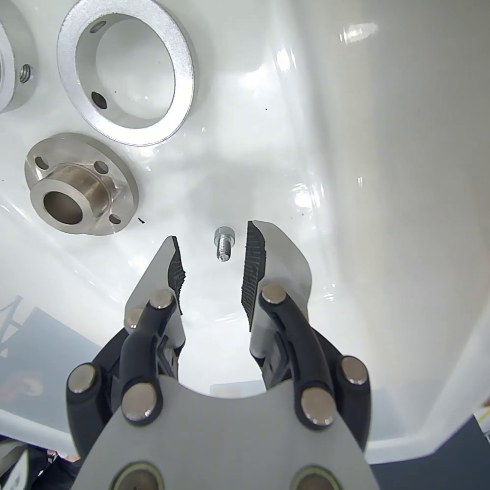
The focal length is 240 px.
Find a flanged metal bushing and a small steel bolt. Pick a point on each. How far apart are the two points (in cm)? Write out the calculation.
Flanged metal bushing: at (80, 188), depth: about 10.4 cm
Small steel bolt: at (224, 243), depth: about 13.8 cm
Gap across the image: about 6.6 cm
Depth gap = 13.8 - 10.4 = 3.4 cm
Distance = sqrt(gap across the image^2 + depth gap^2) = sqrt(6.6^2 + 3.4^2) = 7.4 cm
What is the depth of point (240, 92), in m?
0.097
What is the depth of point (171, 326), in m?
0.082
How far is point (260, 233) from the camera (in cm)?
11.1
